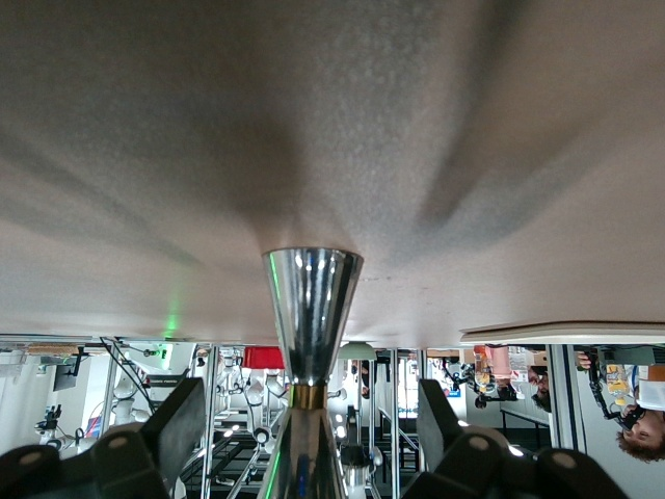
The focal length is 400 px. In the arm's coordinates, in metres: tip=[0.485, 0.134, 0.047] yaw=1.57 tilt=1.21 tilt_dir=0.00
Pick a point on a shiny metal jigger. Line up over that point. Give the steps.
Shiny metal jigger: at (308, 312)
Spot straight below the gripper: (311, 268)
Offset right in the picture ≈ 0.000 m
Offset up in the picture ≈ 0.027 m (as if seen from straight overhead; perspective puts the point's pixel below the landing spot)
Picture right, in the arm's axes = (cos(yaw), sin(yaw)) = (cos(1.57), sin(1.57)) = (0.001, 1.000)
Picture up, in the arm's axes = (-sin(yaw), cos(yaw)) = (-1.000, 0.001)
Move = offset right * picture right + offset up * picture up = 0.000 * (0.001, 1.000) + 0.027 * (-1.000, 0.001) = (-0.027, 0.000) m
Target = tip + move = (0.485, 0.134) + (-0.027, 0.000) = (0.458, 0.134) m
Distance to move = sqrt((-0.027)^2 + 0.000^2) = 0.027 m
Lined up before moving (within 0.02 m)? 0.027 >= 0.02, so no
